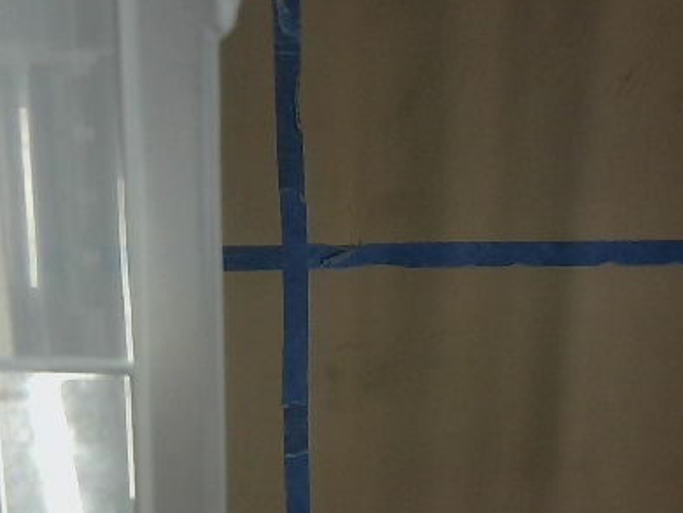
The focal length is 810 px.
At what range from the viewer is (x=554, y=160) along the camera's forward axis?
312mm

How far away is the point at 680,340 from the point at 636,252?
0.041 m

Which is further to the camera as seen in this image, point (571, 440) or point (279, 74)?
point (571, 440)

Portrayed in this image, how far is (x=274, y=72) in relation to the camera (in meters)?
0.303

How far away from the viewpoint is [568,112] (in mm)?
309

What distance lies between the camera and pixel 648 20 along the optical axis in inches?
11.89

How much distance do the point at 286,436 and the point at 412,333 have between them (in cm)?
6.8

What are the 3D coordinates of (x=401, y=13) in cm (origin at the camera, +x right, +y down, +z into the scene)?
(2.2, -8.8, 29.9)

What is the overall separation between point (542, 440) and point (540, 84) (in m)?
0.143

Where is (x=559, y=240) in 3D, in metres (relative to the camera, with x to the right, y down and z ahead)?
(0.084, -0.006, 0.319)

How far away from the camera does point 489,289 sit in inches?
12.72

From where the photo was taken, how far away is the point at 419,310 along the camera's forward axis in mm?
324

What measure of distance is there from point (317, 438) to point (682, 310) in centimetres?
15.4

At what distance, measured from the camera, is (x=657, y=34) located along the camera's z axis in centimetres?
30.3

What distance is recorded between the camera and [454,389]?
332mm

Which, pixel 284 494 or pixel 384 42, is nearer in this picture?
pixel 384 42

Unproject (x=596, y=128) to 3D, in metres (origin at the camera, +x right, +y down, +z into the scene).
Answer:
(0.095, -0.048, 0.310)

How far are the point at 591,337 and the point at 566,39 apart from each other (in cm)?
11.5

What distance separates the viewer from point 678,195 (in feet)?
1.037

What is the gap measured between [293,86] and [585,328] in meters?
0.149

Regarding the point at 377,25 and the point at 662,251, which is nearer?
the point at 377,25
